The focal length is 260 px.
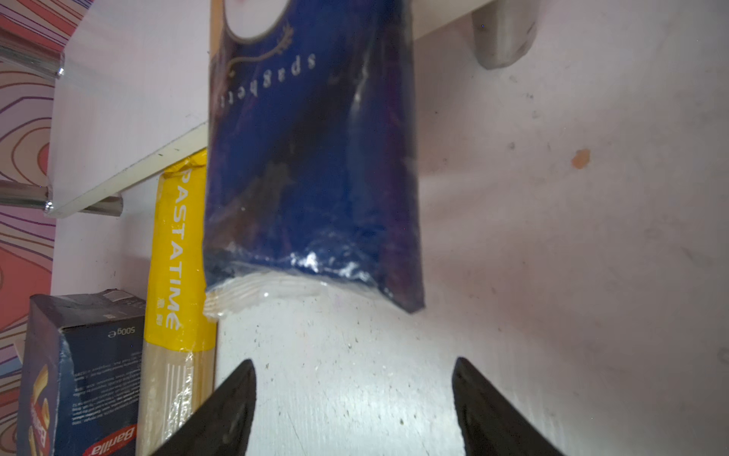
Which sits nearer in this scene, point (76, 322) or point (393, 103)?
point (393, 103)

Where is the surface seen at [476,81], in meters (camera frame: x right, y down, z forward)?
(0.065, -0.070, 0.132)

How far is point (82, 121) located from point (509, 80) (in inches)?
14.51

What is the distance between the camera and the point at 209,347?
0.212 meters

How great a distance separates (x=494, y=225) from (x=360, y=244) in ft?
0.303

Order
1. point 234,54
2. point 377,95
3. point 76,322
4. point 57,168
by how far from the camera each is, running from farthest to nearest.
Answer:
point 57,168, point 76,322, point 234,54, point 377,95

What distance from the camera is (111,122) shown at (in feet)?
0.698

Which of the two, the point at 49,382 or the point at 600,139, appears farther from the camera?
the point at 49,382

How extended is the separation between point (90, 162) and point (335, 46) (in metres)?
0.287

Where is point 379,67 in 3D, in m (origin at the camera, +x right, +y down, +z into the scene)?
(0.007, -0.038, 0.065)

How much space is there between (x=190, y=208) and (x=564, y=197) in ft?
0.815

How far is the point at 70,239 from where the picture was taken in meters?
0.452

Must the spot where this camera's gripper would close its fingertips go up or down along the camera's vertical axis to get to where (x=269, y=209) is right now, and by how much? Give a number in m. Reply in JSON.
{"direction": "up", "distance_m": 0.055}

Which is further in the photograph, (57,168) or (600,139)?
(57,168)

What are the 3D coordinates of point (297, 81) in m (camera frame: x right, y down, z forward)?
(-0.015, -0.038, 0.072)

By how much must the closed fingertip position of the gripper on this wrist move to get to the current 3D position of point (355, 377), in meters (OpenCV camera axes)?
(0.004, 0.034, 0.058)

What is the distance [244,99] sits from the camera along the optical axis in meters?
0.081

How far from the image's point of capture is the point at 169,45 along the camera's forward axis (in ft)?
0.552

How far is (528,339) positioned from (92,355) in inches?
12.30

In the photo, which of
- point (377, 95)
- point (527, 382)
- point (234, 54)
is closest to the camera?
point (377, 95)

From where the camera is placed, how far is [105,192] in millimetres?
231

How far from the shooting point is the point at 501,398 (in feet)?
0.234

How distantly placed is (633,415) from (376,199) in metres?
0.127

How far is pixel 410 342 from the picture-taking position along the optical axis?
0.138 meters

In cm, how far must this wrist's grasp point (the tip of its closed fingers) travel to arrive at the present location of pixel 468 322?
6.7

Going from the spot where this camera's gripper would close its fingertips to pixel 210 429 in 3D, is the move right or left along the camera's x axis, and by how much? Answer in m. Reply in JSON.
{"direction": "left", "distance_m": 0.034}

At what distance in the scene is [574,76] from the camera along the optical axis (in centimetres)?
11.1
